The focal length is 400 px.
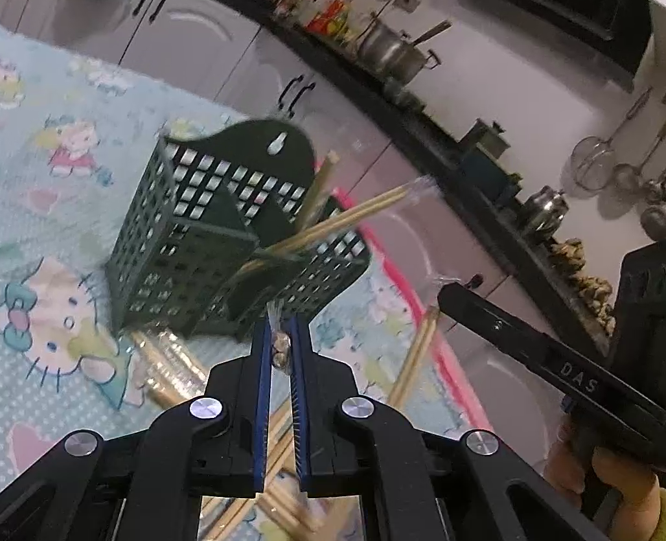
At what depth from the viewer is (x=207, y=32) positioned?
1.153 m

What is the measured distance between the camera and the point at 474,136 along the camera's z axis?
1.096 meters

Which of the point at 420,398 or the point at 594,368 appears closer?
the point at 594,368

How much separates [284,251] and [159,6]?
1.218 meters

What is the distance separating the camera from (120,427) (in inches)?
7.90

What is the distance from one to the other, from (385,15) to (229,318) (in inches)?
69.79

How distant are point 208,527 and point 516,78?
1.448 m

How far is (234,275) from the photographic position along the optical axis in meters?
0.262

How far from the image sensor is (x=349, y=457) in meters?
0.071

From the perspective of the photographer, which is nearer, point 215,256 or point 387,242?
point 215,256

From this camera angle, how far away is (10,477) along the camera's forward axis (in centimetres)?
13.2

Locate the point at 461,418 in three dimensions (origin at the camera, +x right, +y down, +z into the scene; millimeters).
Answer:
(167, 187, 466)

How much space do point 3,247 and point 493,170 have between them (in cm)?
84.3

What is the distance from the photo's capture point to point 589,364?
15.4cm

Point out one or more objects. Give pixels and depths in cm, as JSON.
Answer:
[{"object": "dark green lattice utensil basket", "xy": [204, 246], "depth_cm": 22.8}]

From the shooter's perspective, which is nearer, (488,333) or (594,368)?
(594,368)

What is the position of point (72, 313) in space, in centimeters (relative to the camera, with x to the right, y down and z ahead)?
(-17.1, 3.2, 22.5)

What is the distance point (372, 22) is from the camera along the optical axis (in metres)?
1.178
